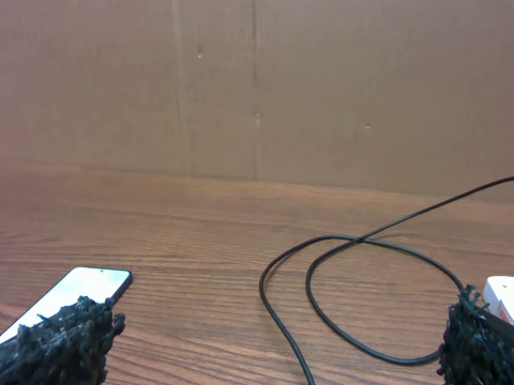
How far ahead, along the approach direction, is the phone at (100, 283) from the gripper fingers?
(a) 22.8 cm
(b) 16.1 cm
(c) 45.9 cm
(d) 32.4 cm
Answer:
(a)
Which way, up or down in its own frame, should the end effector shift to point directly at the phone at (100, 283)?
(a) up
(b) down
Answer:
(b)
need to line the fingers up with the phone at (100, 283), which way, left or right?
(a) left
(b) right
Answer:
(a)
